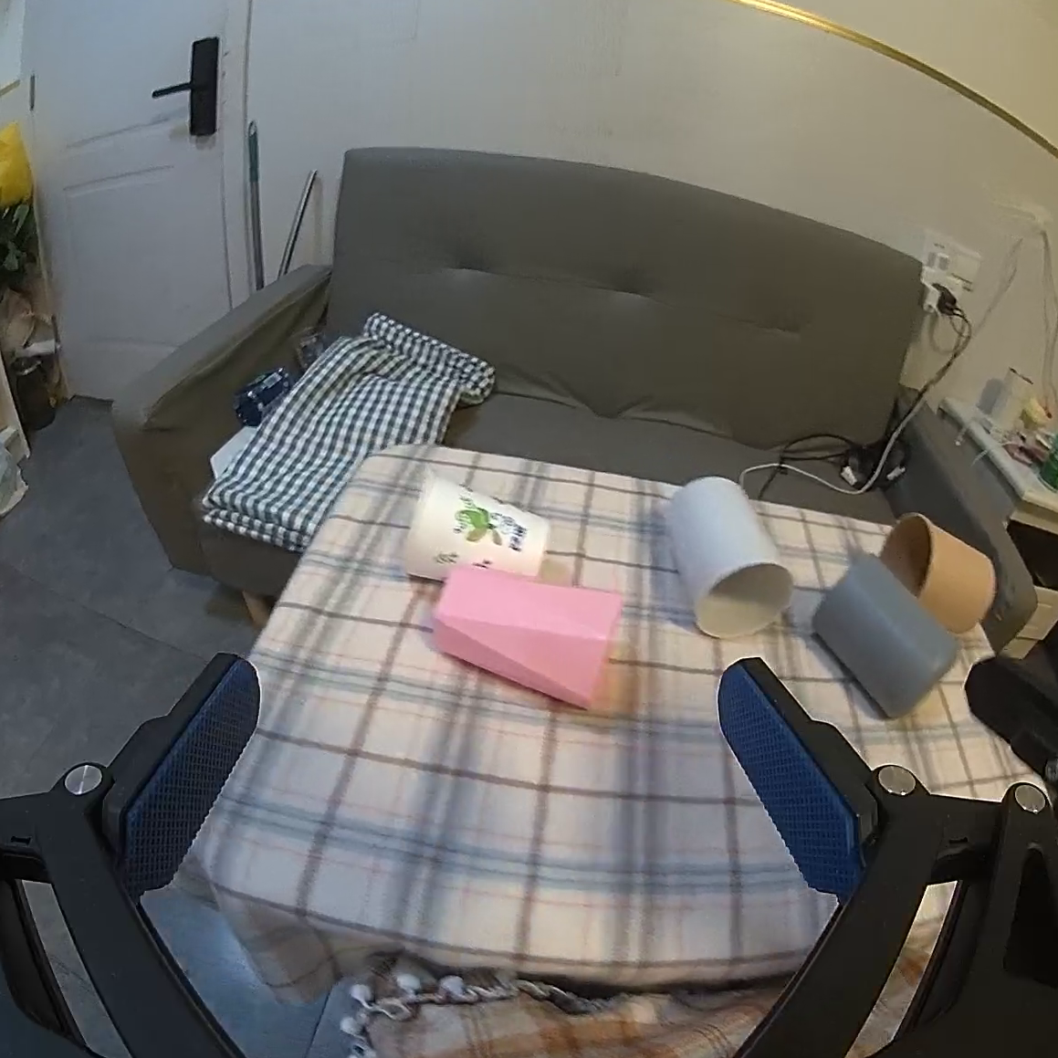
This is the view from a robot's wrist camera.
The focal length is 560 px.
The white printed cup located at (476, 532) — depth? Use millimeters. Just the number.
338
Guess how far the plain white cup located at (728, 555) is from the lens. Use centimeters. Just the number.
32.9
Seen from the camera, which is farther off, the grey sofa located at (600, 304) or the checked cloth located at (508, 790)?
grey sofa
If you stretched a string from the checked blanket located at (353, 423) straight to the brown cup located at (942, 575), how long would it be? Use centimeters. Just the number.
76.3
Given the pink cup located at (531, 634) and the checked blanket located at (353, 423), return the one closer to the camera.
pink cup
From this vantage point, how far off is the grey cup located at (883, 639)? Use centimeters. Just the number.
29.2
